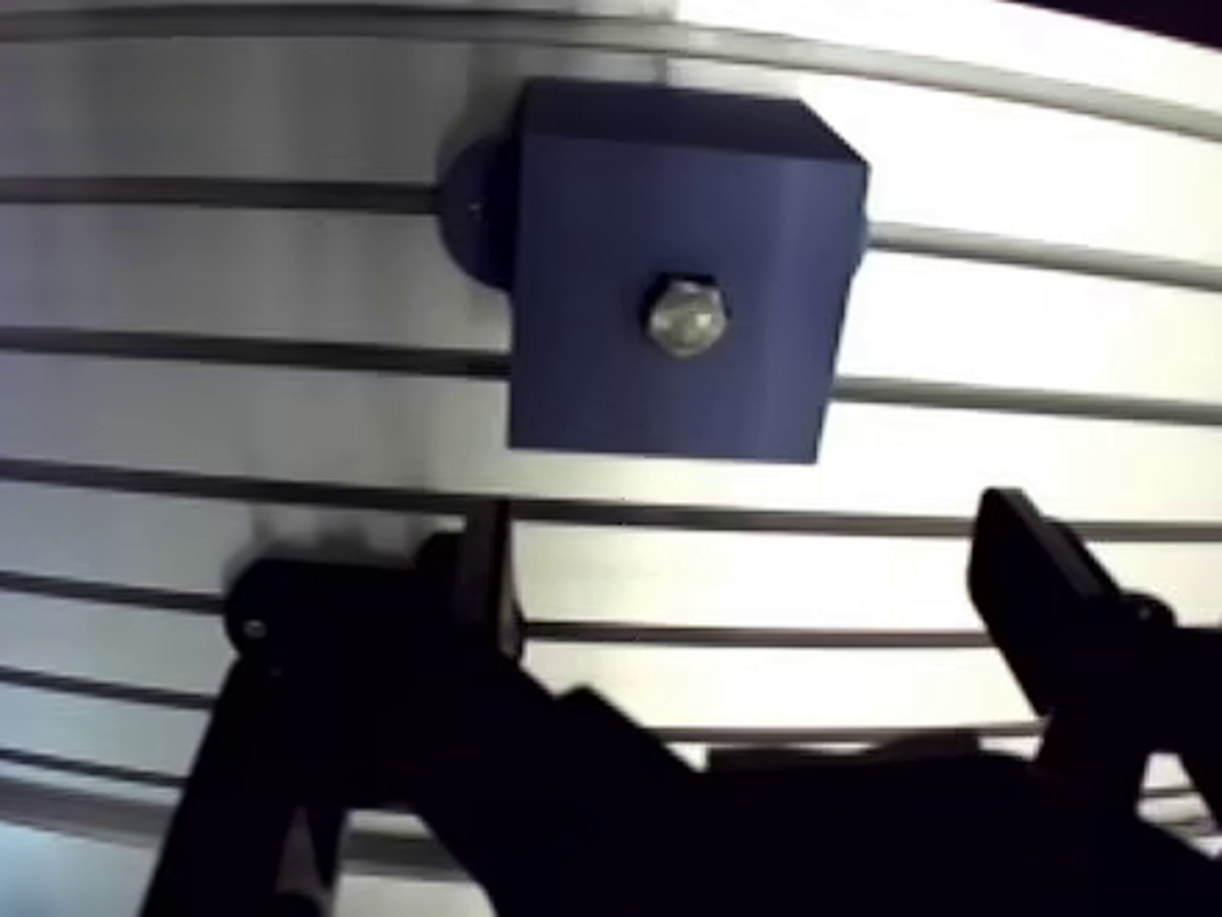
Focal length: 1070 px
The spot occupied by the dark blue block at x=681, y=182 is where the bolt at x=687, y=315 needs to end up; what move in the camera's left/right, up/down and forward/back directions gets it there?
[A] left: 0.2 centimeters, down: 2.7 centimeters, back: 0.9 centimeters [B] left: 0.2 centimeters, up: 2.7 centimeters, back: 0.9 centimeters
[B]
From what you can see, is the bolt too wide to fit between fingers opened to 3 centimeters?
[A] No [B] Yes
[A]
